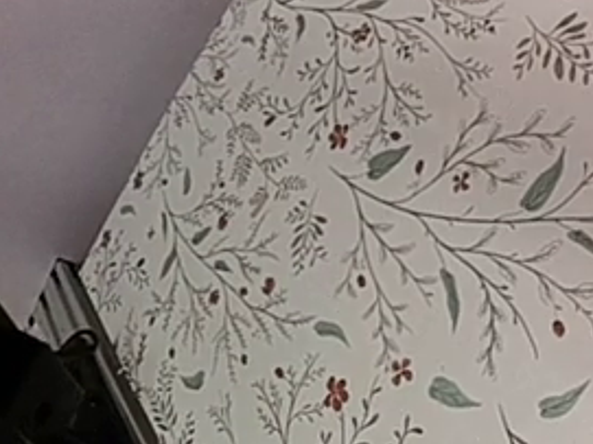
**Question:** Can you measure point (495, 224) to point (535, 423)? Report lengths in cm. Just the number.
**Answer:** 10.1

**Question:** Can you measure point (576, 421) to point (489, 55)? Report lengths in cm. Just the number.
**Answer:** 20.5

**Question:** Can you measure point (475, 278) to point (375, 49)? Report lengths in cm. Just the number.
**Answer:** 18.4

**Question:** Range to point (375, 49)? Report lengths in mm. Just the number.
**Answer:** 474

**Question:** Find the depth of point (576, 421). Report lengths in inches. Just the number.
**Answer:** 11.6

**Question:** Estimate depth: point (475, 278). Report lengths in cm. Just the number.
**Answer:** 35.9

